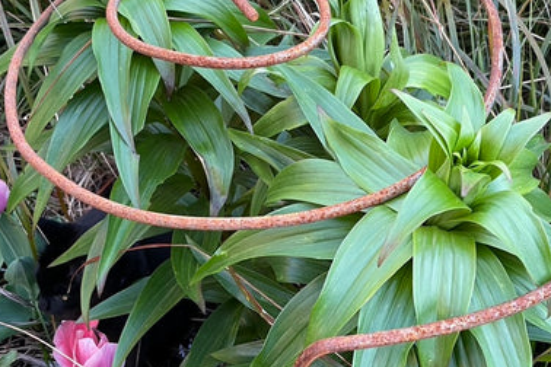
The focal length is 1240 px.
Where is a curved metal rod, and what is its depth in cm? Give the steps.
Location: (236, 63)
Edge pixels: (13, 141), (494, 15)
Apparent size = sqrt((494 - 13)^2 + (141 - 15)^2) = 497 px
Physical size: about 34.8 cm
Depth = focal length * physical size / apparent size = 1240 * 34.8 / 497 = 86.8 cm
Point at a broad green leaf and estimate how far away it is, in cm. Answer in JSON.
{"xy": [375, 361], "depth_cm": 87.0}
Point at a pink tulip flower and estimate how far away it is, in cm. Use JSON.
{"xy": [85, 353], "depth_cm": 103.2}
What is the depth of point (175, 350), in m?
1.213
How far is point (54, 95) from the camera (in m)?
0.993
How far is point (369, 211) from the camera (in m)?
0.883
